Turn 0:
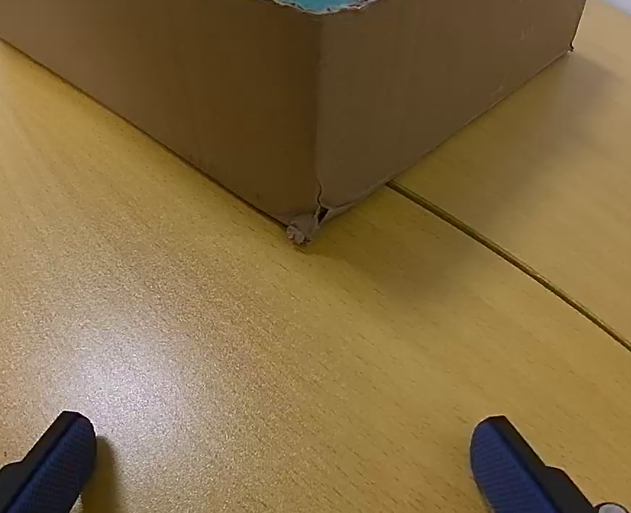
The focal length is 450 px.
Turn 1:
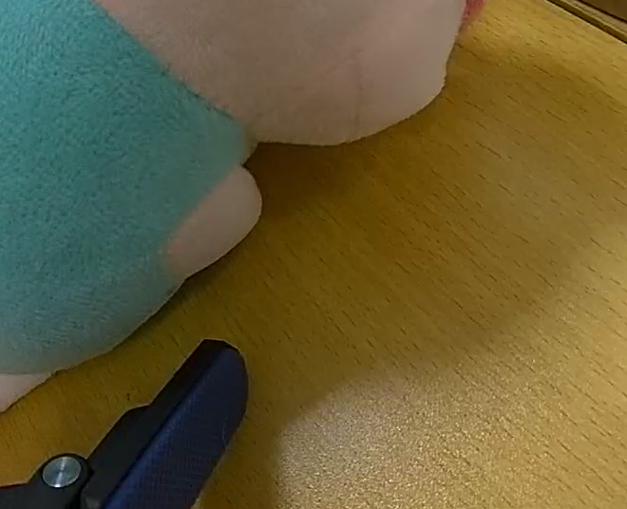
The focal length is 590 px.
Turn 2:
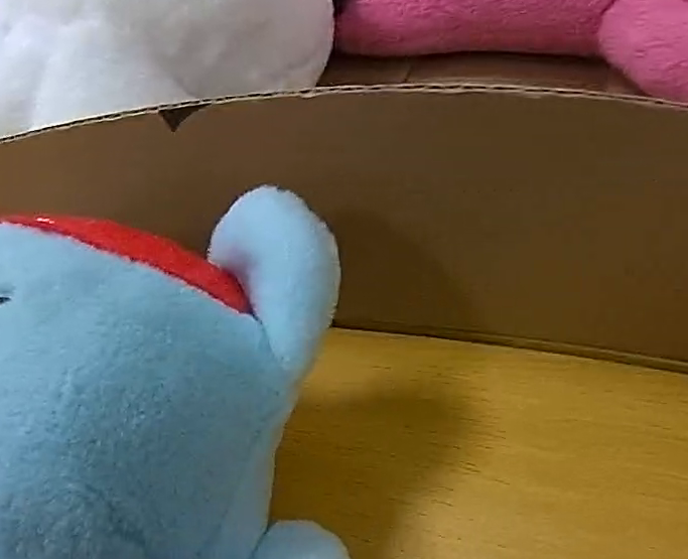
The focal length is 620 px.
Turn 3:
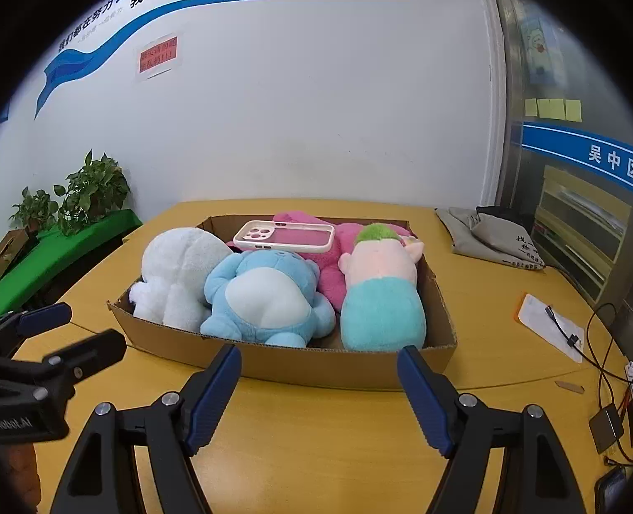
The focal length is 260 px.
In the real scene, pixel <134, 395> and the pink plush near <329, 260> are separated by 348 mm, point to point.
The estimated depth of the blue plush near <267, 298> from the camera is 277 mm.
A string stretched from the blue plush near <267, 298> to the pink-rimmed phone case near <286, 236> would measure 145 mm.
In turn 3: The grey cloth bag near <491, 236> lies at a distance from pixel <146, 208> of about 1428 mm.
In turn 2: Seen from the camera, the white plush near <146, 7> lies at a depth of 213 mm.
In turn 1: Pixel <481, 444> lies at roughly 113 mm from the camera.
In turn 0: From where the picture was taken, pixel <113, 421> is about 117 mm away.
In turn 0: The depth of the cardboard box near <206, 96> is 146 mm.
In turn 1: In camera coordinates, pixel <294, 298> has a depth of 140 mm.
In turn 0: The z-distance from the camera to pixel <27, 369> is 124 mm.
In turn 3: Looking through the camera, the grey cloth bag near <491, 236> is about 574 mm away.
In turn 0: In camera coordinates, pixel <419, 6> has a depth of 122 mm.
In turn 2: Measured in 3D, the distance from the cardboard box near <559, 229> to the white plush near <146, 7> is 174 mm.
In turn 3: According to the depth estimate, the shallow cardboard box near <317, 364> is 243 mm from the camera.
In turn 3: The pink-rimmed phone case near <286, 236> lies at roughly 400 mm from the camera.
